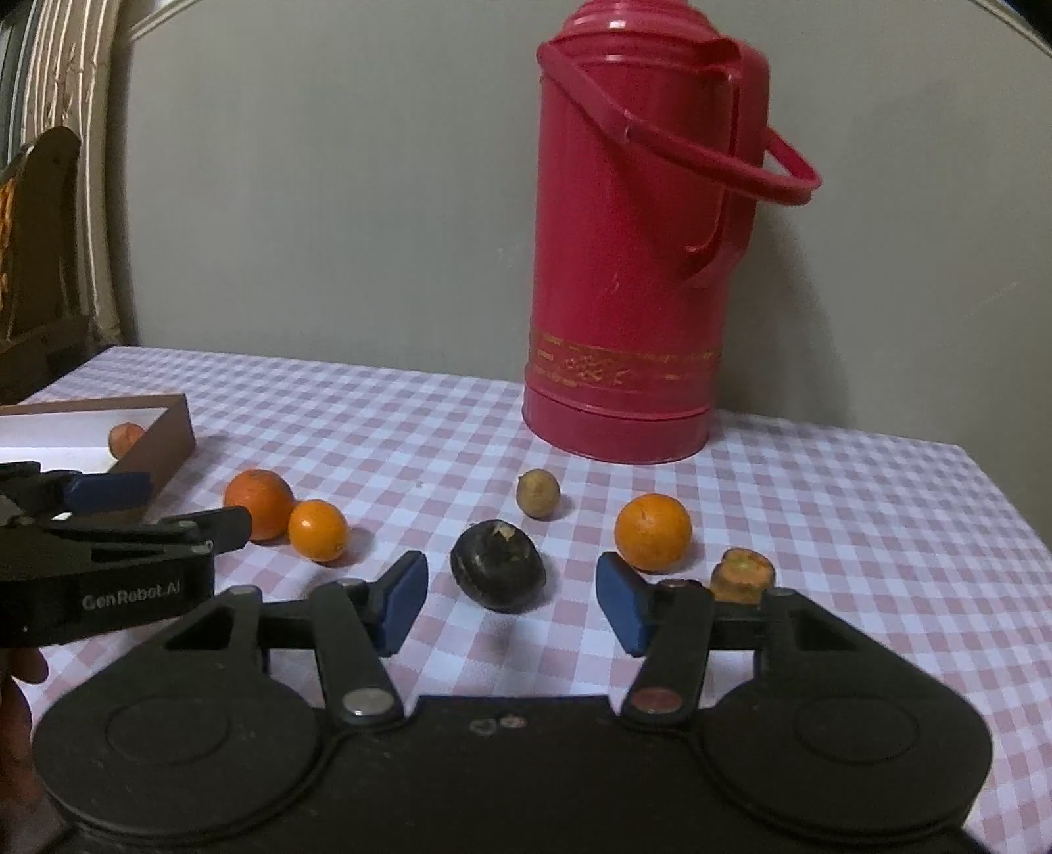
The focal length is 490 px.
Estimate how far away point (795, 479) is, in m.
0.32
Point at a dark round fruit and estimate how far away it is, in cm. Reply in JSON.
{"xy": [498, 567], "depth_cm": 20.7}
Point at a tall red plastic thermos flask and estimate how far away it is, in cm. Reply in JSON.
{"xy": [655, 134], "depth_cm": 19.2}
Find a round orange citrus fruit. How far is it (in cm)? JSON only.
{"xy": [651, 529], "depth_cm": 22.4}
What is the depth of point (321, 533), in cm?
22.4
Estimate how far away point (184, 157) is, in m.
0.46
